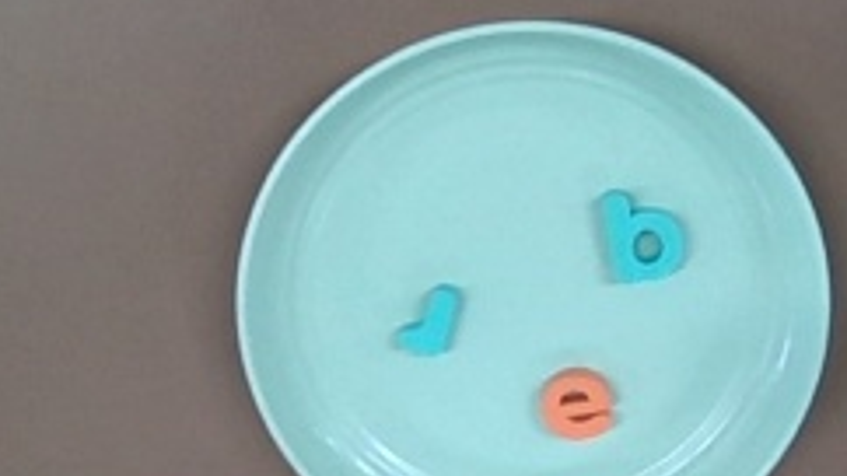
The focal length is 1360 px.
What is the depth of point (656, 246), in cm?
46.2
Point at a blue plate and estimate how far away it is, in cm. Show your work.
Position in the image: (533, 299)
Edges: (239, 302), (827, 302)
Span in the image = 827 − 239 = 588 px
Actual span ≈ 19.6 cm
Distance = focal length × actual span / span in the image = 1360 × 19.6 / 588 = 45.3 cm
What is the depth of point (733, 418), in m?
0.480
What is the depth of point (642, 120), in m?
0.446
